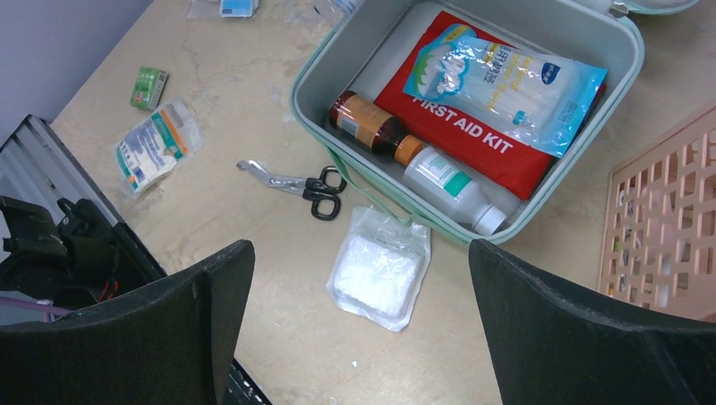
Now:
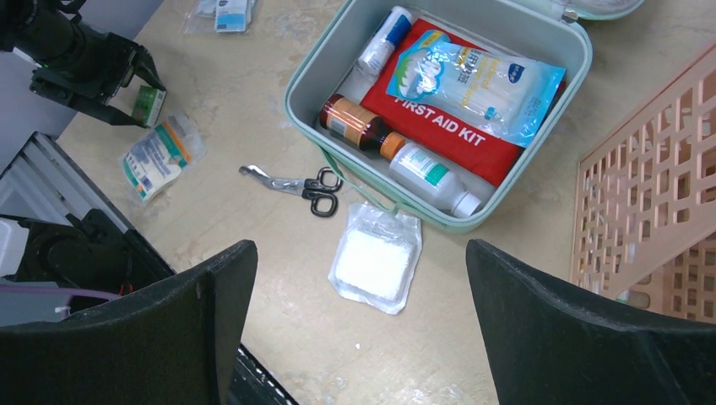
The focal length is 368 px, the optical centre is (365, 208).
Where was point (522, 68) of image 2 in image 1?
[557, 68]
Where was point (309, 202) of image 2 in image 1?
[310, 204]
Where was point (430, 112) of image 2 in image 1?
[451, 114]
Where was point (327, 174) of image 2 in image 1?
[330, 173]
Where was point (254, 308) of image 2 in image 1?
[245, 315]
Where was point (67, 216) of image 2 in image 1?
[58, 202]
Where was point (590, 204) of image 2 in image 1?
[624, 222]
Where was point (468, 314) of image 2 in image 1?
[478, 336]
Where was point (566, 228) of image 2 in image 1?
[594, 247]
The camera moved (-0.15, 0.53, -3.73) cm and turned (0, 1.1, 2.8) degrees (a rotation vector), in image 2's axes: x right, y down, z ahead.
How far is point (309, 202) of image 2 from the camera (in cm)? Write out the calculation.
Match in image 1: (310, 204)
Lens distortion: small
With the camera's turn undone = (310, 204) rotated by (0, -1.1, -2.8) degrees = (303, 207)
Disparity in x = 303 - 309 = -6 px, too small to triangulate
Depth ≈ 46.2 cm
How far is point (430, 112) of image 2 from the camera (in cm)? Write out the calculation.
Match in image 1: (451, 114)
Lens distortion: small
With the camera's turn undone = (451, 114) rotated by (0, -1.1, -2.8) degrees = (439, 110)
Disparity in x = 439 - 430 = 9 px, too small to triangulate
Depth ≈ 41.8 cm
